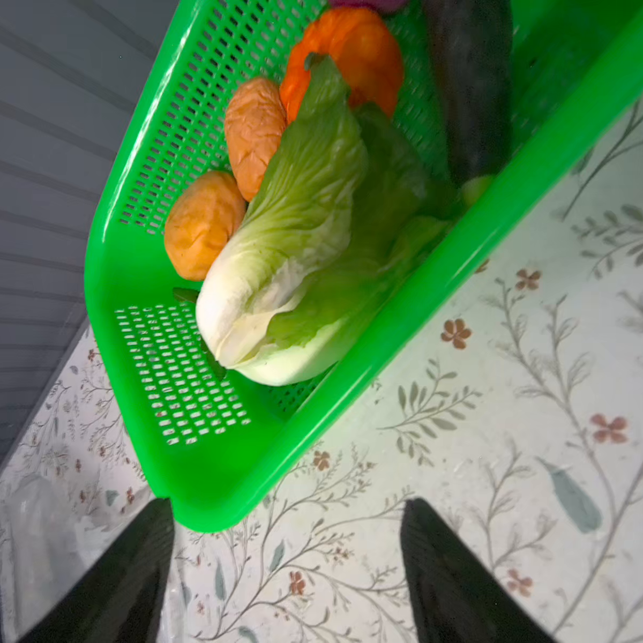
For the fingers to line up with the eggplant at x=469, y=28, the hand should shift 9.0 cm to the right.
The alignment correction needed for the cabbage in the gripper's own frame is 2.4 cm to the right and 4.6 cm up.
In this image, the depth of the cabbage is roughly 15.9 cm.
From the lens, the eggplant at x=469, y=28 is about 17.4 cm away.
